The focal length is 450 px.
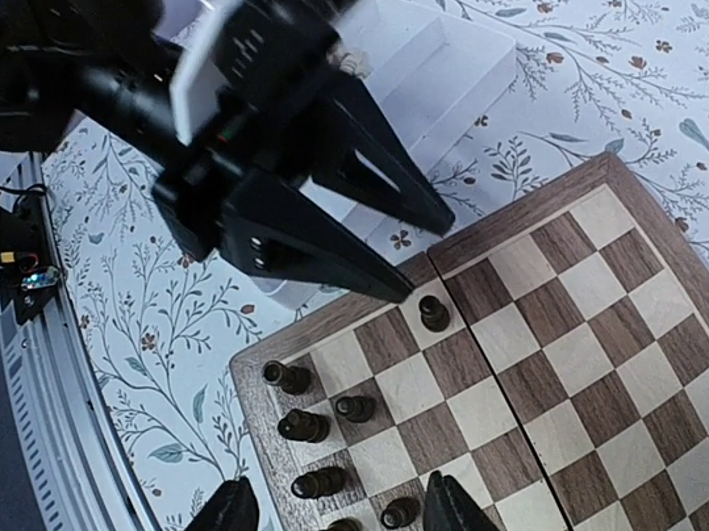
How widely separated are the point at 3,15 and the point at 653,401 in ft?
1.193

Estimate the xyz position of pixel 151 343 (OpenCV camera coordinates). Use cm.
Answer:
(-16.2, 6.3, 33.1)

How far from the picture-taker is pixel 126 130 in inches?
6.82

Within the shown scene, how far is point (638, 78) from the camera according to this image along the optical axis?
0.293 m

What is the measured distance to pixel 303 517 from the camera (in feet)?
0.731

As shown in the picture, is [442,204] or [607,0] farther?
[607,0]

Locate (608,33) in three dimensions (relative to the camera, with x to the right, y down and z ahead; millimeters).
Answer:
(227, -204, 318)

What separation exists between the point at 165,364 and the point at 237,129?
235 millimetres

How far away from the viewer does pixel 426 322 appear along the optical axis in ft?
0.784

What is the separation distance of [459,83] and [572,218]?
0.157 metres

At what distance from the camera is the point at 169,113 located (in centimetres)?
16.1

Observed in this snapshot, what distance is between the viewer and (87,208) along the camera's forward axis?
433 millimetres

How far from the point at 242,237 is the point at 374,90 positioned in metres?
0.220

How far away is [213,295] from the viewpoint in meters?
0.331

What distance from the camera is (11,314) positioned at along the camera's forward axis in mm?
409

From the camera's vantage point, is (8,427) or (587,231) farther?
(8,427)

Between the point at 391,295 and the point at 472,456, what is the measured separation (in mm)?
106

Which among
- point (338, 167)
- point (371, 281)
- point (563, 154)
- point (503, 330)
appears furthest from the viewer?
point (563, 154)

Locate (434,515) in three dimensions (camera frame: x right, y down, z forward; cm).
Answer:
(1.8, 5.4, 8.6)

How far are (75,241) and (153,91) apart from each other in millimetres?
339

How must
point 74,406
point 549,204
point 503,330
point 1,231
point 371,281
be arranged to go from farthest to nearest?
1. point 1,231
2. point 74,406
3. point 549,204
4. point 503,330
5. point 371,281

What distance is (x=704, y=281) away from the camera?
204mm

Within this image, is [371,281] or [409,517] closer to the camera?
[371,281]
